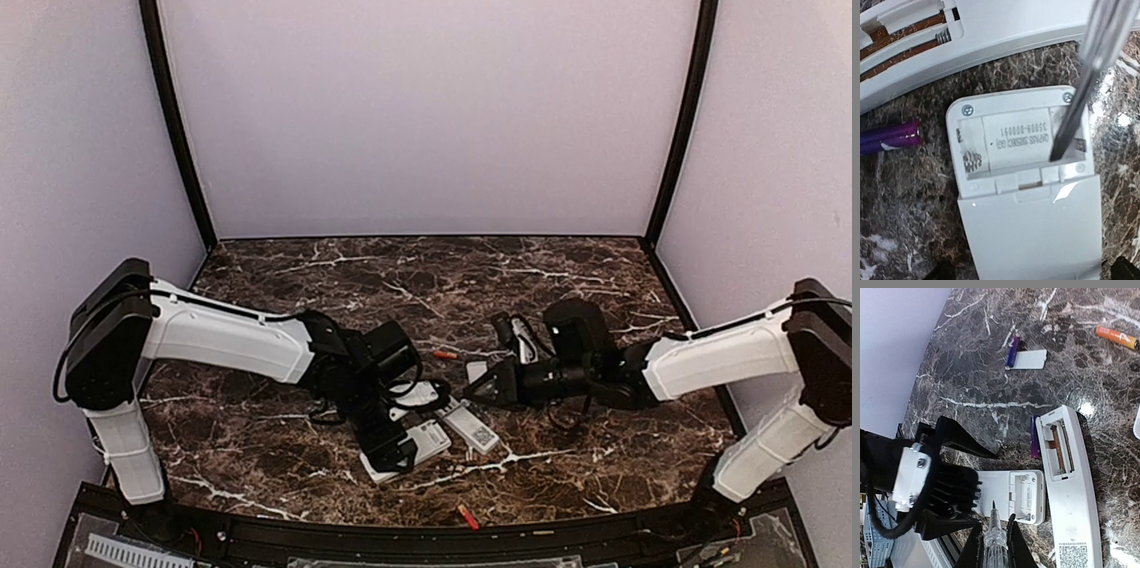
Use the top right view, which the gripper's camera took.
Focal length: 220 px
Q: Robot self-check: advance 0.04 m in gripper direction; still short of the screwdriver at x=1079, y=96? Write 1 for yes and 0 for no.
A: 0
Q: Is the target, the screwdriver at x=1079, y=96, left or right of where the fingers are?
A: Looks like right.
